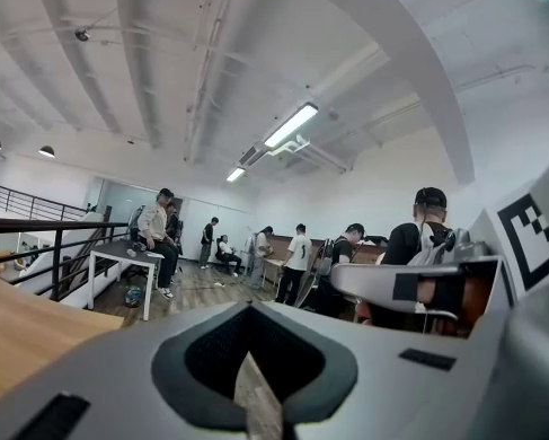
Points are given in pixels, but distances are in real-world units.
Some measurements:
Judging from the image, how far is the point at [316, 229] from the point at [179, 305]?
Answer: 9.7 feet
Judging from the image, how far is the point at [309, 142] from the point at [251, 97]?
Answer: 4.2 feet
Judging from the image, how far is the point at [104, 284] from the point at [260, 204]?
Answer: 16.8 feet
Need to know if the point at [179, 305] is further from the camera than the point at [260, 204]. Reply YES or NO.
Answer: NO
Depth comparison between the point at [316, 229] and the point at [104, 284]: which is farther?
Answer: The point at [316, 229]
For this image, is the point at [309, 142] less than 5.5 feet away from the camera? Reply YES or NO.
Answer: NO
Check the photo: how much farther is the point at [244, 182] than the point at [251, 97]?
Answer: 12.1 feet
